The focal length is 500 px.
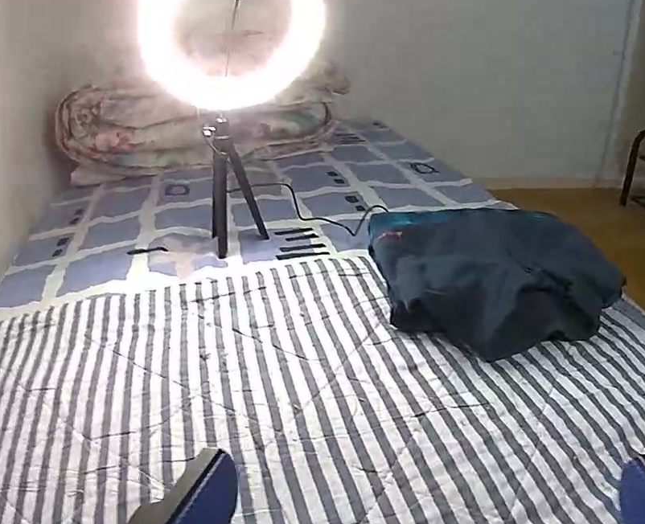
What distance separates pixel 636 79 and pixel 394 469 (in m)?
2.35

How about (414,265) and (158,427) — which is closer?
(158,427)

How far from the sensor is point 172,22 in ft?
2.09

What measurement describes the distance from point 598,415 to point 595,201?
1.86 metres

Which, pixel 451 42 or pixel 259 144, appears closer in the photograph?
pixel 259 144

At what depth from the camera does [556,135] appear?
1990 millimetres

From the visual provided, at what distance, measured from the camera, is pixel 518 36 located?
175.2 cm

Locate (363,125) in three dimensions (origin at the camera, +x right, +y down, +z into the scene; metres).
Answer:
(0.127, -0.460, 1.634)

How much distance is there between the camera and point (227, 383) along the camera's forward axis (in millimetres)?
495

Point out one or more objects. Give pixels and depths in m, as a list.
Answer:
- rolled floral quilt [133,133]: 1.118 m
- tripod [233,29]: 0.669 m
- dark blue garment [495,282]: 0.545 m
- striped bedspread [301,455]: 0.406 m

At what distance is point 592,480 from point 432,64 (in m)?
1.69

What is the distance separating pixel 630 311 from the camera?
1.932 ft

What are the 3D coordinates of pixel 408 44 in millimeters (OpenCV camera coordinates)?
(284, -809, 1697)

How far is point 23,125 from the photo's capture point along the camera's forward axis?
2.994ft

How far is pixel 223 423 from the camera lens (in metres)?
0.45

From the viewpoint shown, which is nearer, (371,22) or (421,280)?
(421,280)

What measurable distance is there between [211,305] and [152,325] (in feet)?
0.27

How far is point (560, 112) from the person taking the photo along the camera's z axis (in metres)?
1.94
